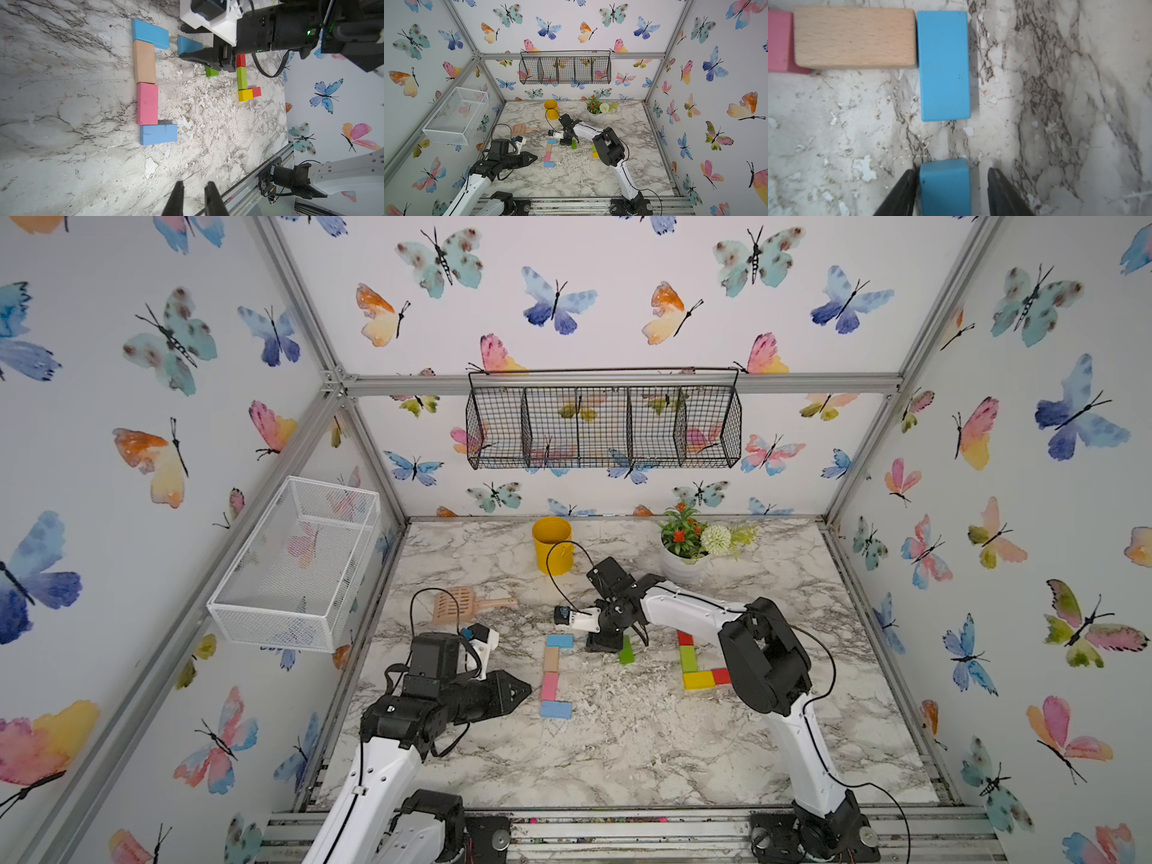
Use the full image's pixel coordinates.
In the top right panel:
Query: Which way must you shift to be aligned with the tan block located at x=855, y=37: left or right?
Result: The answer is left.
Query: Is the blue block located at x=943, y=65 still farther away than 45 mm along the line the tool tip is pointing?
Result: no
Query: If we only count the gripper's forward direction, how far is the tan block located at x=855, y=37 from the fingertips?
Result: Around 2.1 cm to go.
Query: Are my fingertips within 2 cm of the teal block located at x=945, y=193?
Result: yes
